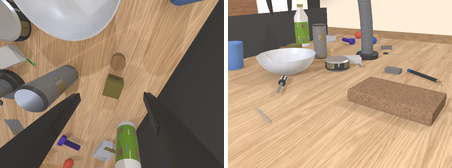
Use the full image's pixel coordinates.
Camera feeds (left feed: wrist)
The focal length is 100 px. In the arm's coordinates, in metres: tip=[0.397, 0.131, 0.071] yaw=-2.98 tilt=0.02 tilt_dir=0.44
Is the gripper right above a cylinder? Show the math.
Cylinder: at (118, 62)
Spot straight below the gripper: (117, 65)
Gap right in the image ≈ 0.002 m
Gap up in the image ≈ 0.007 m
Image right, in the arm's axes = (cos(yaw), sin(yaw)) = (cos(-2.98), sin(-2.98)) = (-0.987, -0.161)
Image up, in the arm's axes = (-sin(yaw), cos(yaw)) = (0.161, -0.987)
Move = gap right * image right + gap up * image up = 0.002 * (-0.987, -0.161) + 0.007 * (0.161, -0.987) = (-0.001, -0.007) m
Target = tip + move = (0.397, 0.131) + (-0.001, -0.007) = (0.396, 0.124) m
Length of the move = sqrt((-0.001)^2 + (-0.007)^2) = 0.007 m
Lined up (within 0.02 m)? 0.007 < 0.02, so yes
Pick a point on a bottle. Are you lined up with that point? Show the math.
Bottle: at (127, 153)
Spot straight below the gripper: (117, 65)
Gap right in the image ≈ 0.022 m
Gap up in the image ≈ -0.217 m
Image right, in the arm's axes = (cos(yaw), sin(yaw)) = (cos(-2.98), sin(-2.98)) = (-0.987, -0.161)
Image up, in the arm's axes = (-sin(yaw), cos(yaw)) = (0.161, -0.987)
Move = gap right * image right + gap up * image up = 0.022 * (-0.987, -0.161) + (-0.217) * (0.161, -0.987) = (-0.057, 0.211) m
Target = tip + move = (0.397, 0.131) + (-0.057, 0.211) = (0.340, 0.342) m
Length of the move = sqrt((-0.057)^2 + 0.211^2) = 0.219 m
Lined up (within 0.02 m)? 0.219 >= 0.02, so no
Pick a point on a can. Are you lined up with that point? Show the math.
Can: at (45, 89)
Spot straight below the gripper: (117, 65)
Gap right in the image ≈ -0.118 m
Gap up in the image ≈ -0.019 m
Image right, in the arm's axes = (cos(yaw), sin(yaw)) = (cos(-2.98), sin(-2.98)) = (-0.987, -0.161)
Image up, in the arm's axes = (-sin(yaw), cos(yaw)) = (0.161, -0.987)
Move = gap right * image right + gap up * image up = -0.118 * (-0.987, -0.161) + (-0.019) * (0.161, -0.987) = (0.113, 0.038) m
Target = tip + move = (0.397, 0.131) + (0.113, 0.038) = (0.510, 0.169) m
Length of the move = sqrt(0.113^2 + 0.038^2) = 0.119 m
Lined up (within 0.02 m)? 0.119 >= 0.02, so no
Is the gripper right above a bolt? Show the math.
Bolt: at (30, 62)
Spot straight below the gripper: (117, 65)
Gap right in the image ≈ -0.234 m
Gap up in the image ≈ 0.001 m
Image right, in the arm's axes = (cos(yaw), sin(yaw)) = (cos(-2.98), sin(-2.98)) = (-0.987, -0.161)
Image up, in the arm's axes = (-sin(yaw), cos(yaw)) = (0.161, -0.987)
Move = gap right * image right + gap up * image up = -0.234 * (-0.987, -0.161) + 0.001 * (0.161, -0.987) = (0.231, 0.037) m
Target = tip + move = (0.397, 0.131) + (0.231, 0.037) = (0.628, 0.168) m
Length of the move = sqrt(0.231^2 + 0.037^2) = 0.234 m
Lined up (within 0.02 m)? 0.234 >= 0.02, so no
